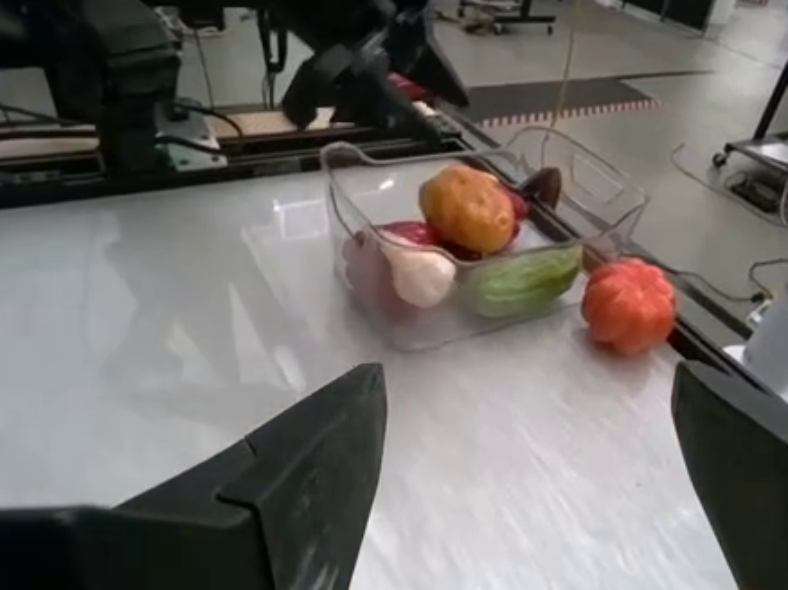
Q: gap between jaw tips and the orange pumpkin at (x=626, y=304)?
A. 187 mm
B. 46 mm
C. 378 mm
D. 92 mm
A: C. 378 mm
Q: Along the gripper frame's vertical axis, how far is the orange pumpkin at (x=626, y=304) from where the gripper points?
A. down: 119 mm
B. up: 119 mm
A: A. down: 119 mm
